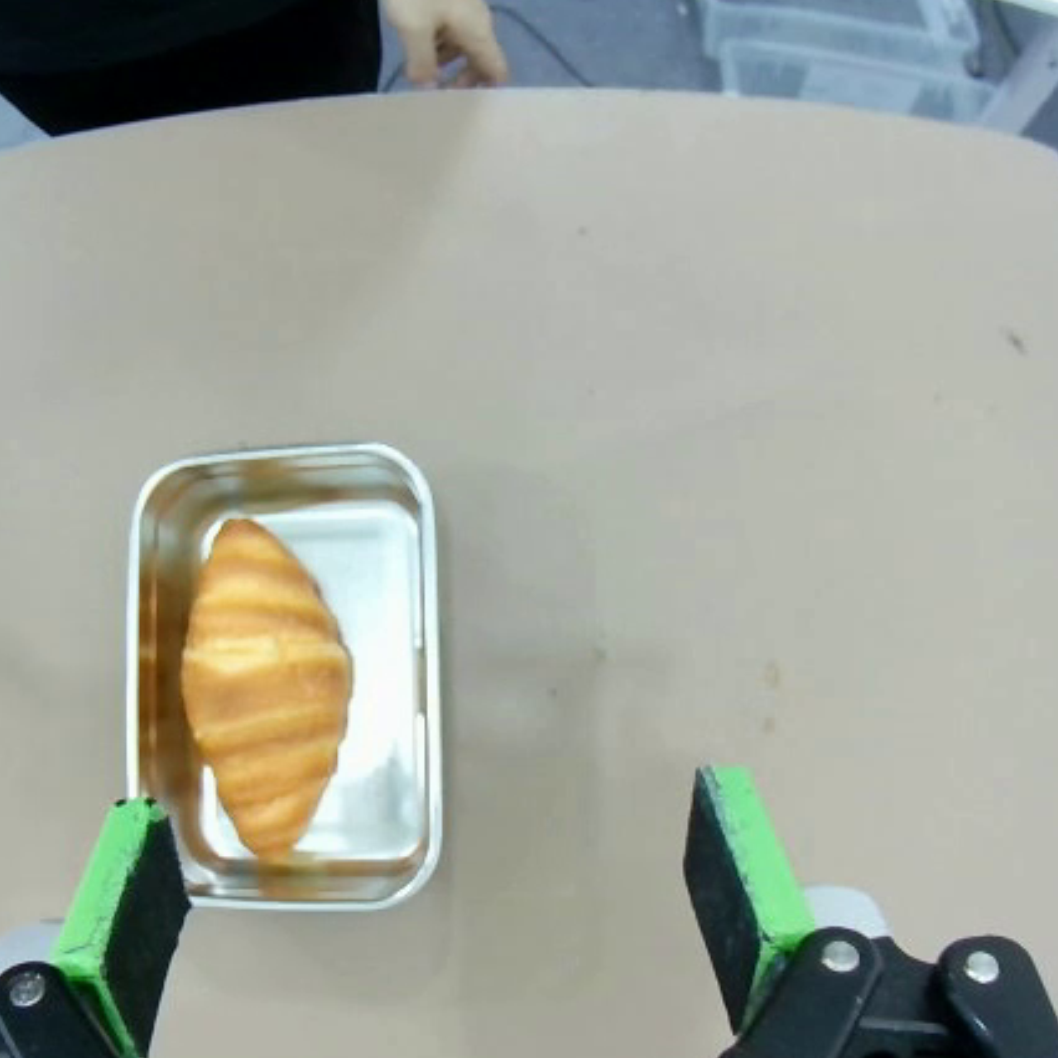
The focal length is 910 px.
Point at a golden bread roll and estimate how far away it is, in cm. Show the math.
Position in the image: (264, 664)
Edge pixels: (265, 530), (265, 855)
Apparent size = 855 - 530 = 325 px
Physical size ≈ 13.9 cm
Depth = focal length * physical size / apparent size = 910 * 13.9 / 325 = 38.9 cm
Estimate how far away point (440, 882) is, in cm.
38.4
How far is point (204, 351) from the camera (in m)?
0.432
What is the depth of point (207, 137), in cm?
45.0
